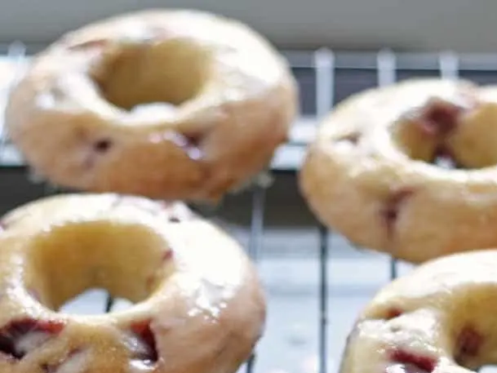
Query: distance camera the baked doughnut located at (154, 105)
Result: 52.0 cm.
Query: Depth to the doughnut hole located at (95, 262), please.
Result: 45.0 cm.
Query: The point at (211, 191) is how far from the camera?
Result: Estimated at 47.8 cm.
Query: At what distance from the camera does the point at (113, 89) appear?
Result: That's 50.2 cm.
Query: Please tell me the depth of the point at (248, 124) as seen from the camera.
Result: Around 47.7 cm.
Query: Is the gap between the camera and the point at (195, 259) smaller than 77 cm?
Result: Yes.
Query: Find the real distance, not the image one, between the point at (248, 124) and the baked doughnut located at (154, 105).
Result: It comes to 5.3 cm.
